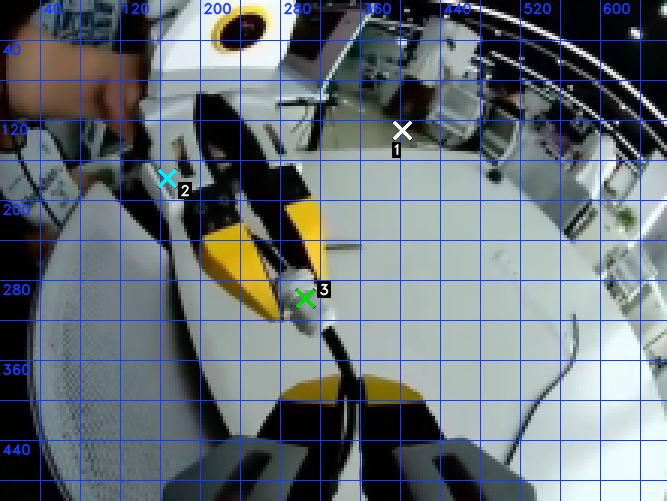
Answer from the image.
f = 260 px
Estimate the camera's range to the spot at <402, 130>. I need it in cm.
298.8

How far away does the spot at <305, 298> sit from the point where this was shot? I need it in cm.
11.3

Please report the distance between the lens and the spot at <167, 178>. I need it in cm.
9.6

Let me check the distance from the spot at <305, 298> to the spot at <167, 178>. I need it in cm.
8.4

